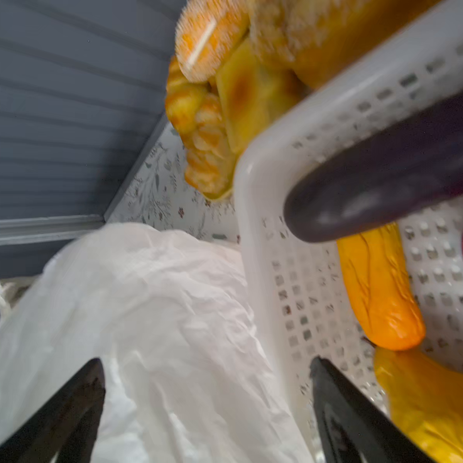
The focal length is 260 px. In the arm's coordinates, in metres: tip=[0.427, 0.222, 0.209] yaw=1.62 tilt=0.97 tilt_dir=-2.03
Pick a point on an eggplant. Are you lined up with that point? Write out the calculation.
Eggplant: at (434, 168)
Spot straight below the gripper: (366, 293)
Gap right in the picture ≈ 0.041 m
Gap up in the picture ≈ 0.076 m
Picture right, in the arm's axes = (cos(yaw), sin(yaw)) = (cos(1.62), sin(1.62)) = (-0.049, 0.999)
Picture up, in the arm's axes = (-sin(yaw), cos(yaw)) = (-0.999, -0.049)
Move = gap right × picture right + gap up × picture up = 0.041 × (-0.049, 0.999) + 0.076 × (-0.999, -0.049) = (-0.078, 0.037) m
New position = tip + move = (0.427, 0.222) + (-0.078, 0.037) = (0.349, 0.259) m
Distance to move = √((-0.078)² + 0.037²) = 0.086 m
Lined up (within 0.02 m)? 0.086 ≥ 0.02, so no
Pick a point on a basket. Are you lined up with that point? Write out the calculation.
Basket: at (273, 241)
Spot straight below the gripper: (366, 293)
Gap right in the picture ≈ -0.051 m
Gap up in the picture ≈ 0.034 m
Picture right, in the arm's axes = (cos(yaw), sin(yaw)) = (cos(1.62), sin(1.62)) = (-0.049, 0.999)
Picture up, in the arm's axes = (-sin(yaw), cos(yaw)) = (-0.999, -0.049)
Move = gap right × picture right + gap up × picture up = -0.051 × (-0.049, 0.999) + 0.034 × (-0.999, -0.049) = (-0.031, -0.053) m
New position = tip + move = (0.427, 0.222) + (-0.031, -0.053) = (0.396, 0.169) m
Distance to move = √((-0.031)² + (-0.053)²) = 0.061 m
Lined up (within 0.02 m)? 0.061 ≥ 0.02, so no
